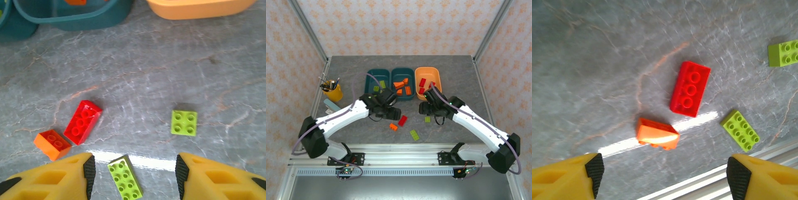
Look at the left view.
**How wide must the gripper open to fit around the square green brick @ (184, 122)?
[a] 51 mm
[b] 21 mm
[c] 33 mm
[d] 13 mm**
c

